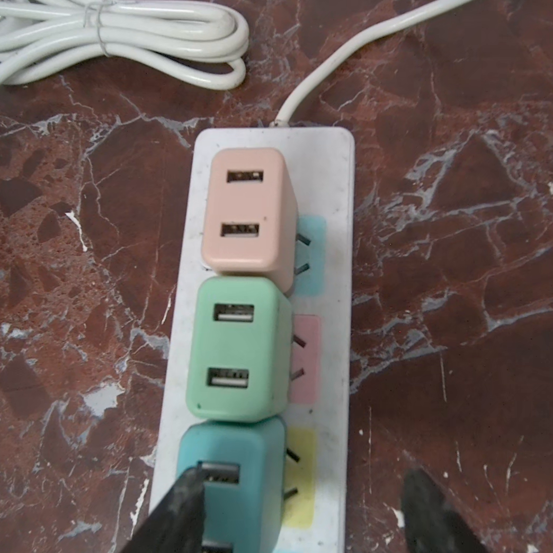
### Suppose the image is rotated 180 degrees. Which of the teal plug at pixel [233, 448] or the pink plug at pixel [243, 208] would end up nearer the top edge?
The teal plug.

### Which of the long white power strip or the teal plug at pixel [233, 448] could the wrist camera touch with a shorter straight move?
The teal plug.

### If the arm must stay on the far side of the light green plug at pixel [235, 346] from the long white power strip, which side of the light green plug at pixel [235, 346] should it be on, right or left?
Left.

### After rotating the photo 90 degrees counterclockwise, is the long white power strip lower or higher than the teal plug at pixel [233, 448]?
Higher.

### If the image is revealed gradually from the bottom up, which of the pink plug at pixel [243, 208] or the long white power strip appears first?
The long white power strip.

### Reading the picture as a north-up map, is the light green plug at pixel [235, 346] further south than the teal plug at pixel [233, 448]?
No.

